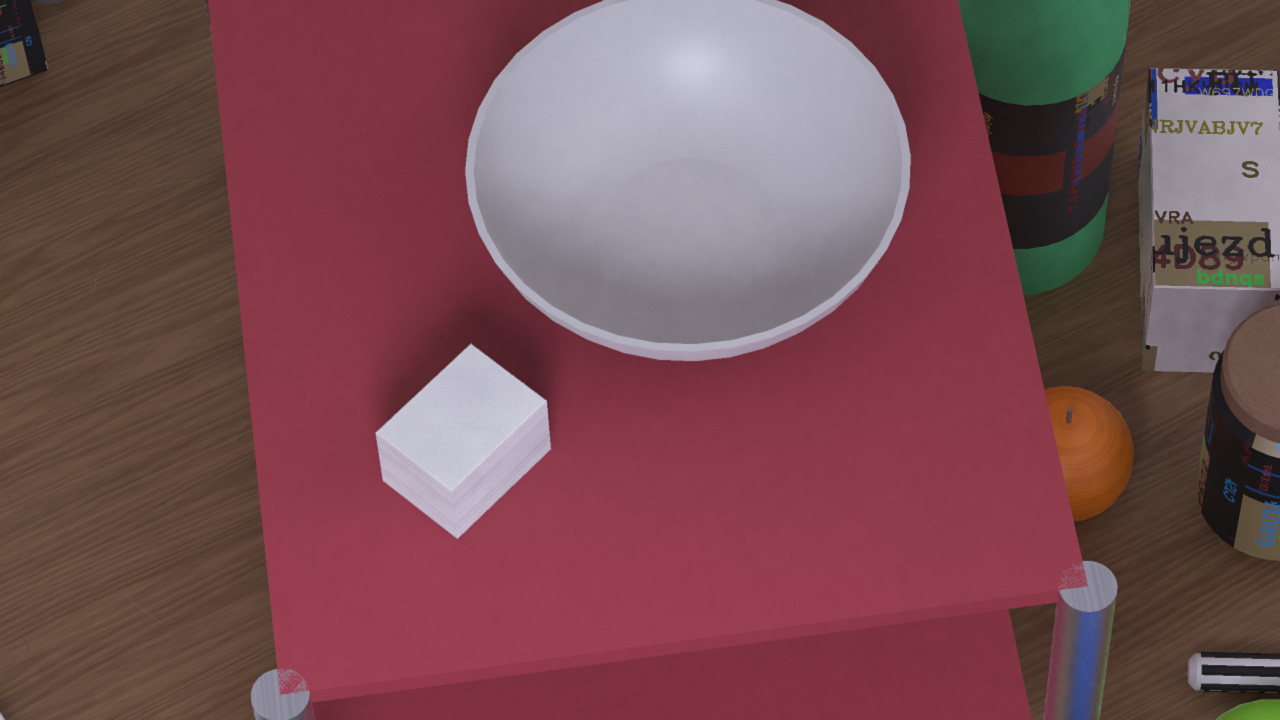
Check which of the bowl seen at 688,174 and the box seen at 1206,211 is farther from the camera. box
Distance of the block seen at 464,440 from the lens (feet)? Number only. 5
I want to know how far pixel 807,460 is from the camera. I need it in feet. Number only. 5
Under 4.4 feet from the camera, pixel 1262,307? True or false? False
